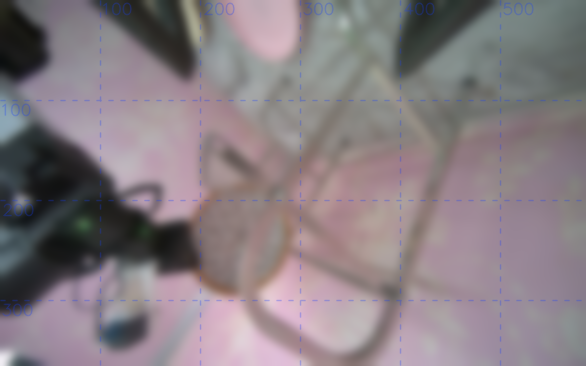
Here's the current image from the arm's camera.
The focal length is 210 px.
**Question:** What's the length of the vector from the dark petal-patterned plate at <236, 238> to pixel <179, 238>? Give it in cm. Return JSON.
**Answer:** {"value_cm": 14.3}

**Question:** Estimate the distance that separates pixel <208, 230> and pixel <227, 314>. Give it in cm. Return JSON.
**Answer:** {"value_cm": 35.8}

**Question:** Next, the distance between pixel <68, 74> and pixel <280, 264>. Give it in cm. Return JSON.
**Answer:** {"value_cm": 83.4}

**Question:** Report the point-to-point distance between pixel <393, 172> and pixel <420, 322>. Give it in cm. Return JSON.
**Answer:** {"value_cm": 29.0}

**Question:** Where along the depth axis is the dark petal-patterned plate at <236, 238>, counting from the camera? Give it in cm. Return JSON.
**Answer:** {"value_cm": 42.8}

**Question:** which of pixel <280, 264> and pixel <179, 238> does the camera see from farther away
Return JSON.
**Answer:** {"value": "pixel <280, 264>"}

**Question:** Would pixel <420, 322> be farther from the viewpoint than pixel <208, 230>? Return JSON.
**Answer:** {"value": false}

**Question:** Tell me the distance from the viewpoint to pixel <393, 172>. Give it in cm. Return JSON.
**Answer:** {"value_cm": 47.5}

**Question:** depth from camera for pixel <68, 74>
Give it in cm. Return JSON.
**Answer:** {"value_cm": 62.6}

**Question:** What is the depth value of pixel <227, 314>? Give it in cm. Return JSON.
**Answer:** {"value_cm": 62.3}

